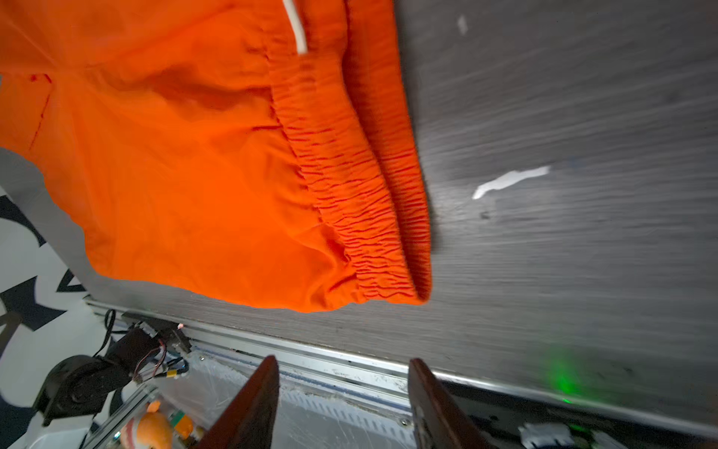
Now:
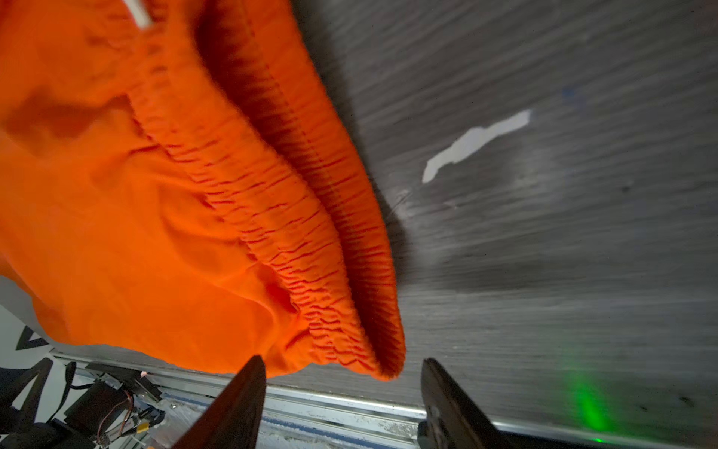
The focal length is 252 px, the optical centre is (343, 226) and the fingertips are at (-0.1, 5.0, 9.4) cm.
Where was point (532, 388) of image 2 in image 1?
[522, 355]
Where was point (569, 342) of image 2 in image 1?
[553, 321]
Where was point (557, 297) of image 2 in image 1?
[550, 287]
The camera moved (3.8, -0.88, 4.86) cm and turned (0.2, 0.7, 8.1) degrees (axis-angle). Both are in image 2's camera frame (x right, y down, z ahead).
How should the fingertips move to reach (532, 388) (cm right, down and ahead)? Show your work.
Match in image 1: (522, 355)
Lens distortion: small
Without the rotation = (522, 355) rotated by (-0.2, -0.7, -8.1) degrees = (534, 329)
Parallax in y = 329 − 388 = -59 px
Pixels from centre = 329 − 226 = 103 px
Depth = (focal length × move down − pixels from centre × move ahead) / parallax = (252 × (-0.88) − 103 × 4.86) / (-59) = (-221.76 − 500.58) / (-59) = -722.34 / (-59) = 12.2 cm
Right of the camera ≈ 9.2 cm
Down from the camera ≈ 7.3 cm
From the fingertips = (right, down, depth) − fingertips = (9.2, 7.3, 12.2) − (-0.1, 5.0, 9.4) = (9.3, 2.3, 2.8) cm
Between the fingers? no
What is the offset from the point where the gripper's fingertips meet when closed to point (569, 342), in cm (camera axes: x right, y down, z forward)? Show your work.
Match in image 1: (553, 321)
Lens distortion: small
Without the rotation = (553, 321) rotated by (-0.2, -0.7, -8.1) degrees = (559, 291)
Parallax in y = 291 − 342 = -51 px
Pixels from centre = 291 − 226 = 65 px
Depth = (focal length × move down − pixels from centre × move ahead) / parallax = (252 × (-0.88) − 65 × 4.86) / (-51) = (-221.76 − 315.9) / (-51) = -537.66 / (-51) = 10.5 cm
Right of the camera ≈ 9.5 cm
Down from the camera ≈ 4.5 cm
From the fingertips = (right, down, depth) − fingertips = (9.5, 4.5, 10.5) − (-0.1, 5.0, 9.4) = (9.6, -0.5, 1.1) cm
Between the fingers? no
